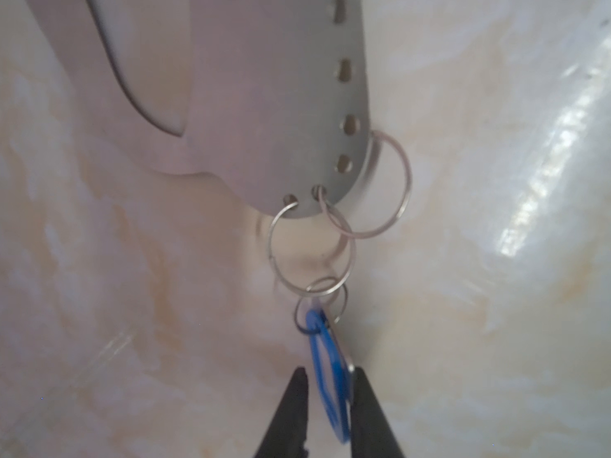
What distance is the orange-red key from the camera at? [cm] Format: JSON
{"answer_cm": null}
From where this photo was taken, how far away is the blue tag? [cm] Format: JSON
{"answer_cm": 10}
